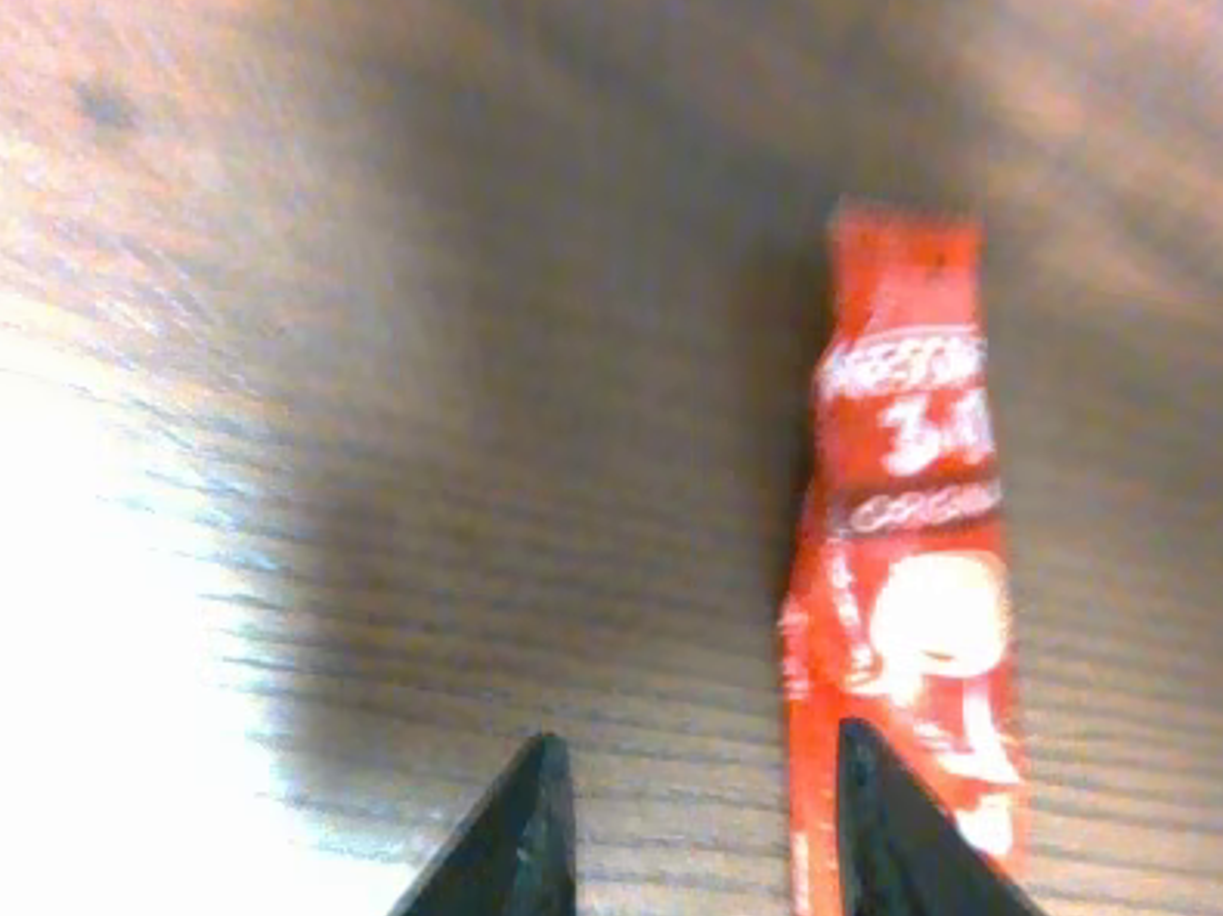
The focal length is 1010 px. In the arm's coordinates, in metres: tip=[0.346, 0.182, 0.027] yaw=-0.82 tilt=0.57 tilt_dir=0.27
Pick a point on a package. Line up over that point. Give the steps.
Package: at (899, 611)
Where the gripper would land: (599, 734)
Error right in the image ≈ 0.034 m
Error up in the image ≈ 0.017 m
Image right, in the arm's axes = (cos(yaw), sin(yaw)) = (cos(-0.82), sin(-0.82)) = (0.682, -0.731)
Image up, in the arm's axes = (-sin(yaw), cos(yaw)) = (0.731, 0.682)
Move = error right × image right + error up × image up = 0.034 × (0.682, -0.731) + 0.017 × (0.731, 0.682) = (0.036, -0.013) m
New position = tip + move = (0.346, 0.182) + (0.036, -0.013) = (0.382, 0.169) m
Distance to move = √(0.036² + (-0.013)²) = 0.038 m
Already lined up (within 0.02 m)? 0.038 ≥ 0.02, so no
